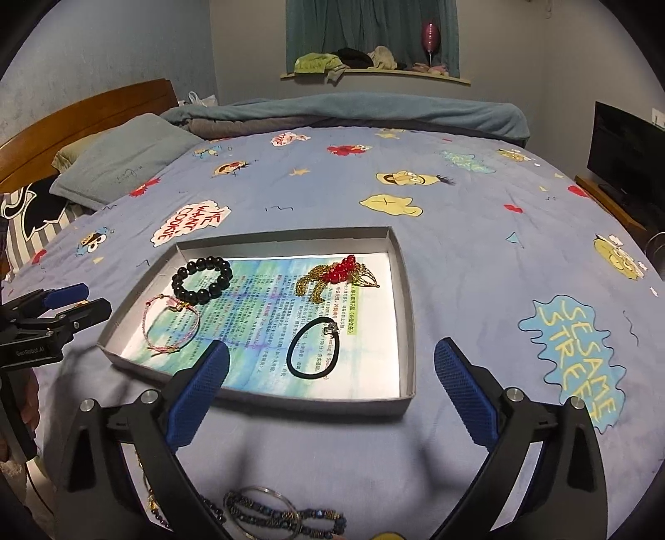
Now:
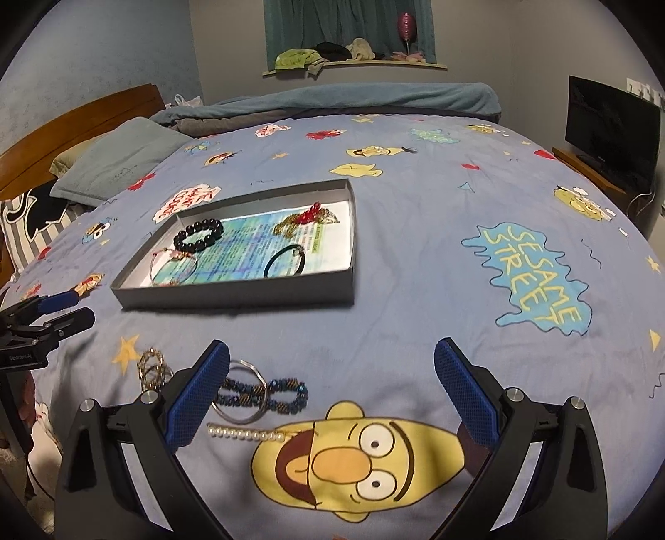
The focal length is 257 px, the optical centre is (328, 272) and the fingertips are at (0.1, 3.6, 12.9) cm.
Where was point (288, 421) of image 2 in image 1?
out of view
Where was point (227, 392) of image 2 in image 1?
[251, 512]
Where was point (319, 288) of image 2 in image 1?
[365, 408]
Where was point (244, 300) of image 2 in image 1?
[265, 404]
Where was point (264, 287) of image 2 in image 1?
[294, 403]
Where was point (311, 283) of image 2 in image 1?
[355, 405]
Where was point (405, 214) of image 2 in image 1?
[457, 279]
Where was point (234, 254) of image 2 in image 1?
[246, 318]
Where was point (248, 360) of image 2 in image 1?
[274, 488]
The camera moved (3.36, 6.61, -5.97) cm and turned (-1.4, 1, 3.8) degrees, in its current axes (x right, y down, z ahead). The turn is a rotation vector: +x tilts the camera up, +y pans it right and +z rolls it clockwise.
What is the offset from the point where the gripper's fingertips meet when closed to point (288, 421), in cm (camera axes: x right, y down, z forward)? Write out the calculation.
Same point in image 1: out of view, so can't triangulate
Depth by eye: about 15.1 cm
Right of the camera: about -2.7 cm
Down from the camera: about 10.1 cm
From the fingertips = (right, down, depth) - fingertips = (-2.7, 10.1, 15.1) - (0.1, 3.6, 12.9) = (-2.8, 6.5, 2.2) cm
Is that point where the fingertips would close? no
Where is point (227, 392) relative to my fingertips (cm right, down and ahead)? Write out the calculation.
Same point in image 1: (251, 512)
Lens distortion: too large to triangulate
Depth by eye: about 16.6 cm
Right of the camera: about -7.6 cm
Down from the camera: about 9.0 cm
From the fingertips = (right, down, depth) - fingertips = (-7.6, 9.0, 16.6) - (0.1, 3.6, 12.9) = (-7.7, 5.4, 3.7) cm
Is that point where the fingertips would close? no
